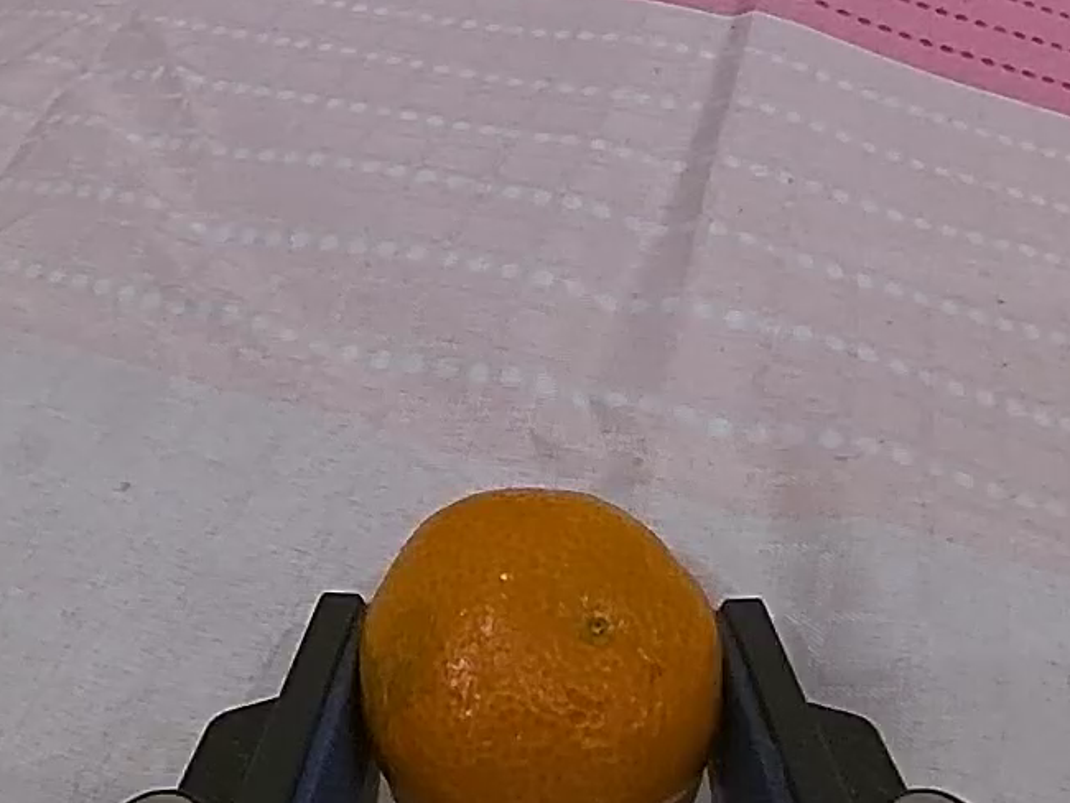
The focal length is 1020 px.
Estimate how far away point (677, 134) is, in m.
0.19
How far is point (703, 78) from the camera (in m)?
0.21
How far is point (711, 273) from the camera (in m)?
0.17
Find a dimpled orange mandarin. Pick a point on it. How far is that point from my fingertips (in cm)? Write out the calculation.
Where the fingertips would meet: at (549, 646), depth ~ 12.9 cm
Dimpled orange mandarin: at (540, 649), depth ~ 9.5 cm
Forward = object depth - fingertip depth = 9.5 - 12.9 = -3.4 cm
Right of the fingertips ~ -0.1 cm
Down from the fingertips ~ -0.9 cm
Straight-line distance = sqrt(forward**2 + right**2 + down**2) = sqrt((-3.4)**2 + (-0.1)**2 + (-0.9)**2) = 3.5 cm
